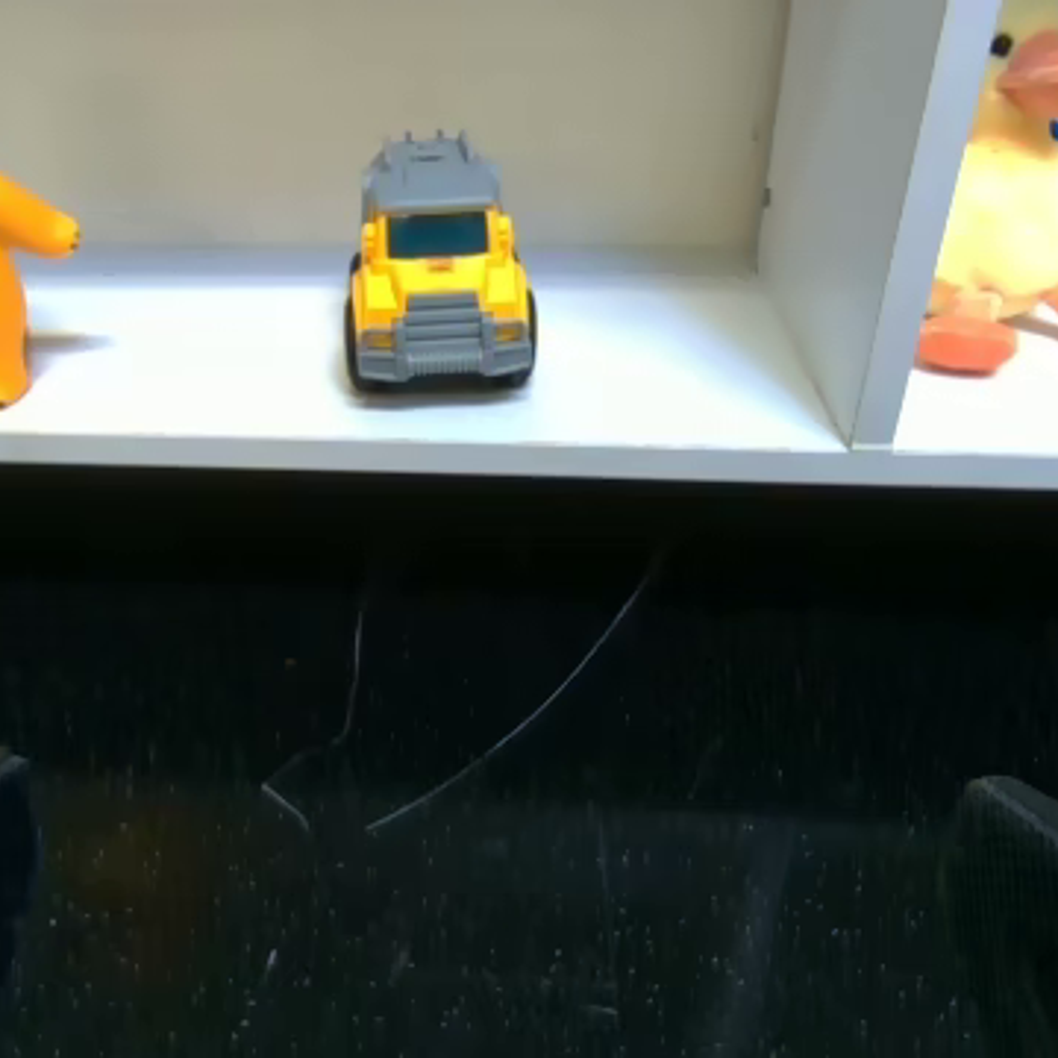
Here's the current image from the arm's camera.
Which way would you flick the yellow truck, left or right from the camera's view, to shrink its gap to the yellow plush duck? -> Right
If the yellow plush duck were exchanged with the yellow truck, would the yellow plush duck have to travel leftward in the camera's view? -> Yes
